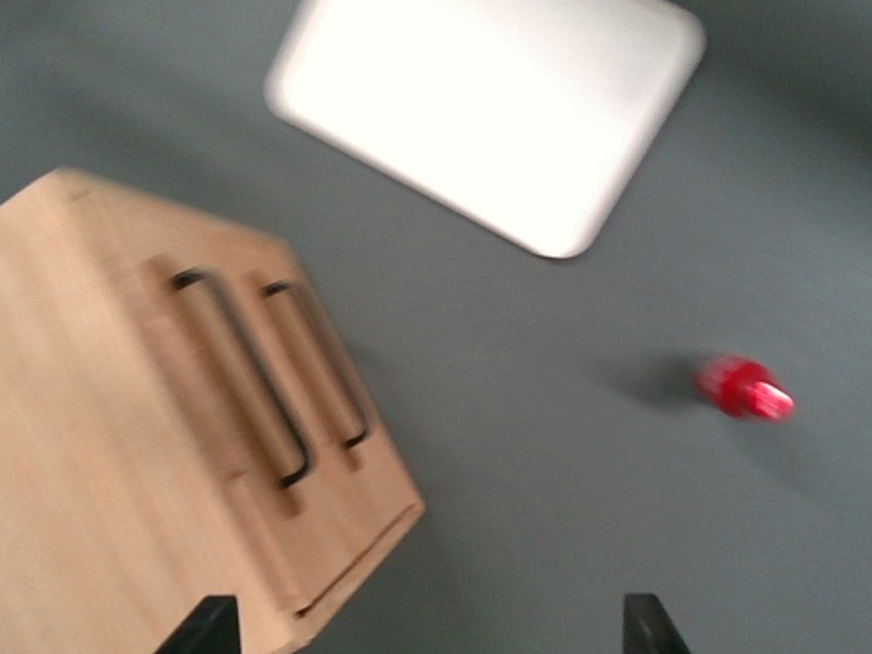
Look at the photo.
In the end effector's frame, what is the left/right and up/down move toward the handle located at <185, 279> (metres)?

0.197 to the left; 0.087 up

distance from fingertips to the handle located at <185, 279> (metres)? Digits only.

0.394

